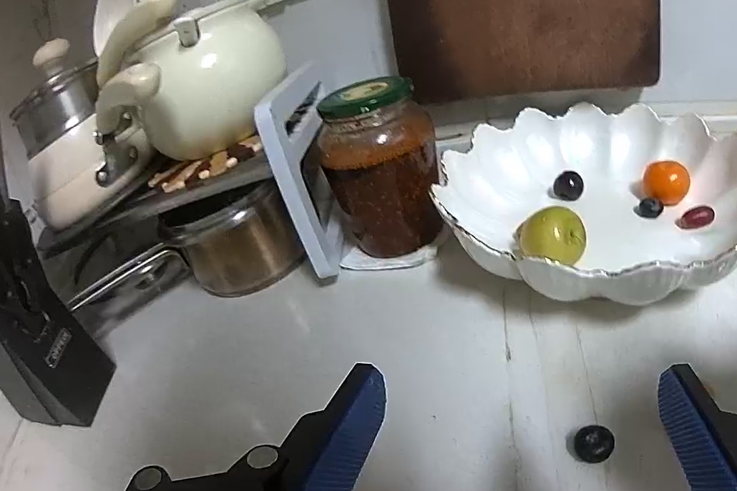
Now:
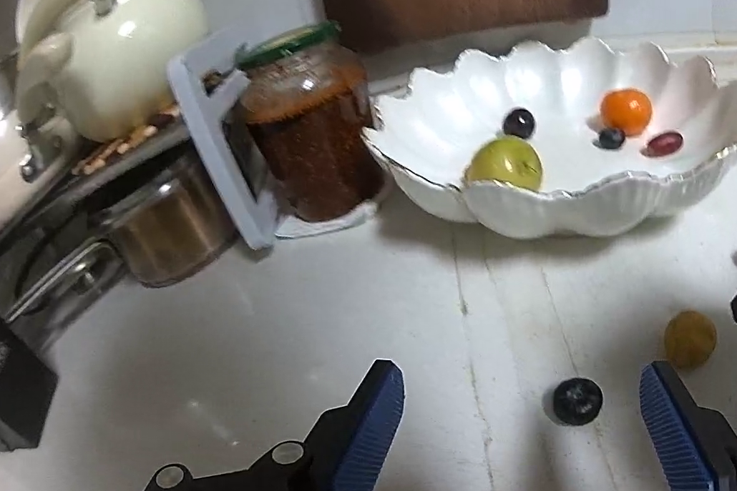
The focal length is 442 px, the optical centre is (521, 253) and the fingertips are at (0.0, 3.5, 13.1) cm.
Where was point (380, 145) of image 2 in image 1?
[445, 202]
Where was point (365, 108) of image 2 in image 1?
[432, 161]
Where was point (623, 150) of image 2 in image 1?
[660, 219]
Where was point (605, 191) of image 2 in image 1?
[636, 275]
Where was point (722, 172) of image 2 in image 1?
out of view
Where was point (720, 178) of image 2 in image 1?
out of view
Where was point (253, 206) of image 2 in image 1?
[323, 237]
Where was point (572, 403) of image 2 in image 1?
[589, 445]
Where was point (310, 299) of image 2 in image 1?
[370, 329]
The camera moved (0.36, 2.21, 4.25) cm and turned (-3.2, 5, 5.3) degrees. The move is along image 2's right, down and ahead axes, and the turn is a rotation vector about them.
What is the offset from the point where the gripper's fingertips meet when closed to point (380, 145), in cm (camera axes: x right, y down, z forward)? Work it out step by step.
Match in image 1: (445, 202)
Lens distortion: too large to triangulate
Depth by eye ≈ 27.8 cm
Right of the camera ≈ -9.4 cm
Down from the camera ≈ -7.2 cm
From the fingertips = (right, down, depth) - fingertips = (-9.4, -7.2, 27.8) - (0.0, 3.5, 13.1) = (-9.4, -10.7, 14.7) cm
Would closing now pinch that exact spot? no
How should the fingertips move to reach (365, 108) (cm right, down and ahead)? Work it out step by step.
Match in image 1: (432, 161)
Lens distortion: too large to triangulate
Depth by eye ≈ 30.5 cm
Right of the camera ≈ -11.7 cm
Down from the camera ≈ -10.9 cm
From the fingertips = (right, down, depth) - fingertips = (-11.7, -10.9, 30.5) - (0.0, 3.5, 13.1) = (-11.7, -14.4, 17.4) cm
Would closing now pinch that exact spot? no
